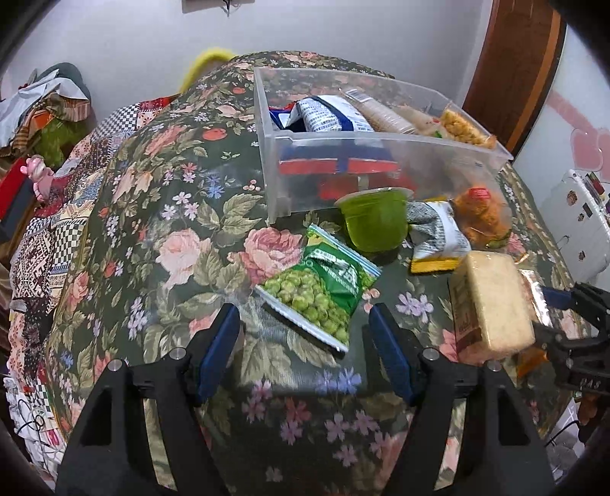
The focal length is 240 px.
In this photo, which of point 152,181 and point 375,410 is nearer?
point 375,410

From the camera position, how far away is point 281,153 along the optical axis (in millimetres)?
124

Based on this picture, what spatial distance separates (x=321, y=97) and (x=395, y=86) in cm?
13.5

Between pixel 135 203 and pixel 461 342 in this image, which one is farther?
pixel 135 203

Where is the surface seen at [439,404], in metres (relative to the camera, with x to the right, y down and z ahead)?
(0.039, 0.046, 0.048)

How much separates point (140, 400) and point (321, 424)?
90 mm

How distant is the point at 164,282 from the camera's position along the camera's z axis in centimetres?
13.7

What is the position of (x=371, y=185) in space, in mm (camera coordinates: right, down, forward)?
(51, -47, 171)

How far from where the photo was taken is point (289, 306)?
119 millimetres

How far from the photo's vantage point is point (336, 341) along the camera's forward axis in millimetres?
114

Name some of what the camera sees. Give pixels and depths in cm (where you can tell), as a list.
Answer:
- orange snack bag (482, 215): 15.9 cm
- white-and-yellow packet (438, 237): 14.9 cm
- square cracker pack (492, 301): 10.8 cm
- green pea packet (320, 292): 12.5 cm
- green jelly cup (371, 221): 14.8 cm
- quilted cover (45, 198)

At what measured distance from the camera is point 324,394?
4.31 inches

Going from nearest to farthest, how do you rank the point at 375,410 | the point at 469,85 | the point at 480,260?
the point at 375,410
the point at 480,260
the point at 469,85

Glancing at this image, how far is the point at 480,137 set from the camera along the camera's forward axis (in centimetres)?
17.6

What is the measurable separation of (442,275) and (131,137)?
45.2cm

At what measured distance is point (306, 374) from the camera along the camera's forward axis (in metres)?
0.117

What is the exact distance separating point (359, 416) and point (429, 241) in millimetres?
126

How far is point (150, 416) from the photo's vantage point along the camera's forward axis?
9.2cm
